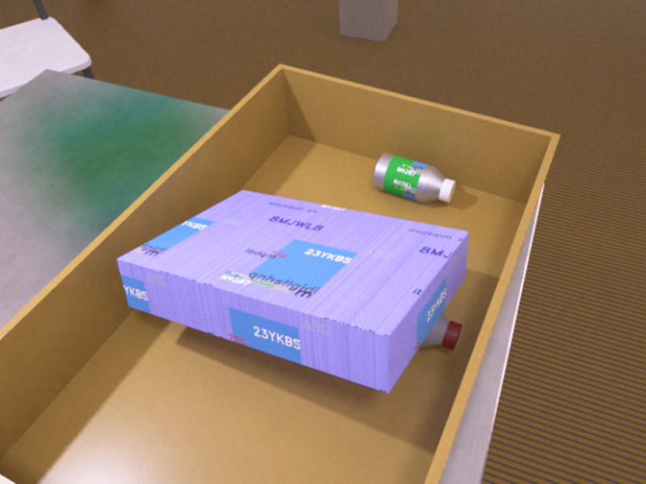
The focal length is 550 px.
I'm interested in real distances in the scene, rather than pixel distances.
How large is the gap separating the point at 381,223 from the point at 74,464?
386 mm

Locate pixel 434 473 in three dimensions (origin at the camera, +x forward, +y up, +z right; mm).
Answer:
(406, -172, 83)

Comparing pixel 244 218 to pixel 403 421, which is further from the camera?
pixel 244 218

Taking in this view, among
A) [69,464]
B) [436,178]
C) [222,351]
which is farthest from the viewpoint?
[436,178]

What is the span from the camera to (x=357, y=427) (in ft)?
1.816

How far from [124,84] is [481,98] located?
166.7 centimetres

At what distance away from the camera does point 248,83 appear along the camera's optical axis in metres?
2.634

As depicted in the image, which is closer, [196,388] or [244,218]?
[196,388]

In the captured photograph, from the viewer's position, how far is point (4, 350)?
51.3 centimetres

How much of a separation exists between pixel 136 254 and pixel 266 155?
0.322 meters

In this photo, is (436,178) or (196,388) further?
(436,178)

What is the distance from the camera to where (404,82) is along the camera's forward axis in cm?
259.4

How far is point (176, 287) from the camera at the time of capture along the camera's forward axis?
529 millimetres

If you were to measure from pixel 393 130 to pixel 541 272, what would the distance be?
1.229 metres

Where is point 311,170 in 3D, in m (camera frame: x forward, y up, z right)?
(0.821, 0.106, -0.016)

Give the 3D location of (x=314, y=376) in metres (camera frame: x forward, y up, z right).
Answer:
(0.594, -0.145, -0.009)

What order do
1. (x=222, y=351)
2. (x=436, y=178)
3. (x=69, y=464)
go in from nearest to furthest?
(x=69, y=464), (x=222, y=351), (x=436, y=178)

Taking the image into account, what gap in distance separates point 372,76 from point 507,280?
227.3cm

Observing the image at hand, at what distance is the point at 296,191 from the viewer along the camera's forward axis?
2.596ft

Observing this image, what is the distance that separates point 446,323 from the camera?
58.1 cm

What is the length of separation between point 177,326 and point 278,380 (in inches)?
5.55

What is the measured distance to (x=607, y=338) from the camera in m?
1.621

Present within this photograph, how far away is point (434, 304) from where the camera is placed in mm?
511
